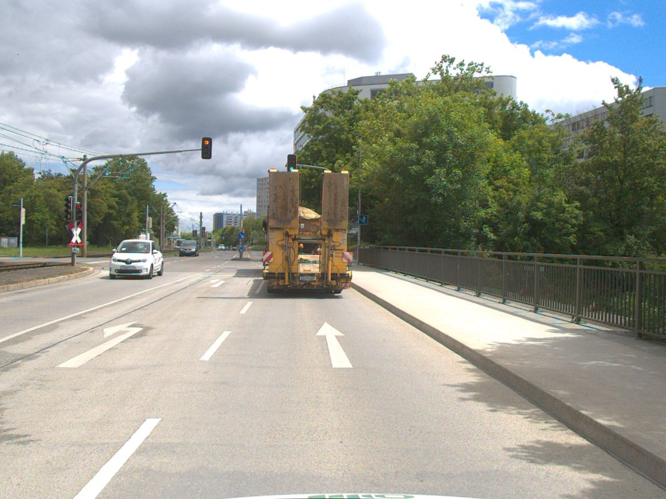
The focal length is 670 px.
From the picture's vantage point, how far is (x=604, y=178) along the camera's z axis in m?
39.5

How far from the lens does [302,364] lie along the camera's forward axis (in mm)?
8741

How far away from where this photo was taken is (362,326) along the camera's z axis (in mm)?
12749

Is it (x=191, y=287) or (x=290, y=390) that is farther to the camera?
(x=191, y=287)

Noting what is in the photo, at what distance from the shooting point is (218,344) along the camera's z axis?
10.2 meters

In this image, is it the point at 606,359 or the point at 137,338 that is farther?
the point at 137,338

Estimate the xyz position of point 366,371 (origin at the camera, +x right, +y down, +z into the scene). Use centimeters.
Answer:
(42, 143, 830)

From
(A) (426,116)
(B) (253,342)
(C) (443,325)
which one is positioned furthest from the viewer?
(A) (426,116)

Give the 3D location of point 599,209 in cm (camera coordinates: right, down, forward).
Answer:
(1541, -220, 3898)

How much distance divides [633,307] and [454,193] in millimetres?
24831

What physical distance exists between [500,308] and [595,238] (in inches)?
986

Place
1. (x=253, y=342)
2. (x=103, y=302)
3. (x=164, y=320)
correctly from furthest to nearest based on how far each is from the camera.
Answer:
(x=103, y=302)
(x=164, y=320)
(x=253, y=342)

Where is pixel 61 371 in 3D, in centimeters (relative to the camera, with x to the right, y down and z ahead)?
(-327, 141, 809)

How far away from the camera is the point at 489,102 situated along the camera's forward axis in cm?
4926

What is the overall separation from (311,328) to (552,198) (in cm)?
2886

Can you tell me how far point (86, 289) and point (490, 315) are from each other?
44.4 feet

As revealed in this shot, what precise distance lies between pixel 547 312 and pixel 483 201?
89.8ft

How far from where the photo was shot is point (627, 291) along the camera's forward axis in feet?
35.3

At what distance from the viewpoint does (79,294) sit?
19569mm

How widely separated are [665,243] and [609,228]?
330 centimetres

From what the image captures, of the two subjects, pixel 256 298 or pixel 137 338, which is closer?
pixel 137 338

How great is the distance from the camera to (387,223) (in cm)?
4005

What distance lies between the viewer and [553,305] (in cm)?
1366
